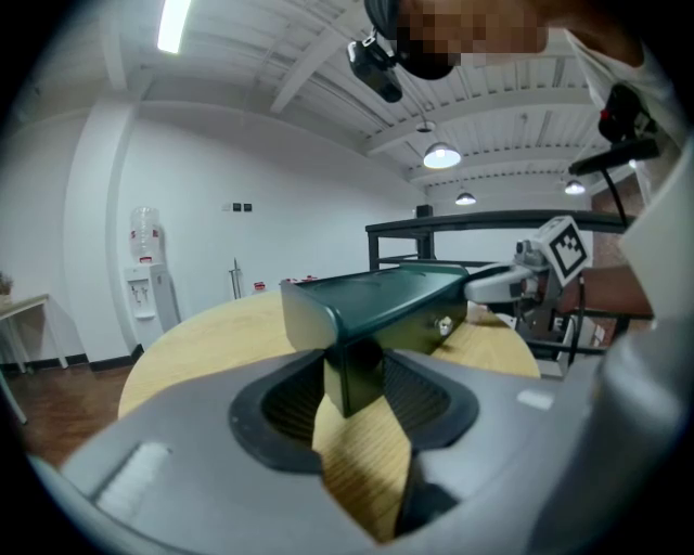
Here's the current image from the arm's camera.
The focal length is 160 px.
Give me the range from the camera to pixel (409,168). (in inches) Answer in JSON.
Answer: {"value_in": 111.5}
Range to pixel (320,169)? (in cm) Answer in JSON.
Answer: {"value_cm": 170.0}
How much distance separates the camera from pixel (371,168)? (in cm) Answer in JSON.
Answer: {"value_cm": 219.6}
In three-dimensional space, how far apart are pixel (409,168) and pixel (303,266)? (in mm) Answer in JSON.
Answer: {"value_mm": 2881}
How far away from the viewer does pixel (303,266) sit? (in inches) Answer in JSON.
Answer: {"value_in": 69.0}
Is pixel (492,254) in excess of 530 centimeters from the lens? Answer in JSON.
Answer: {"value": false}
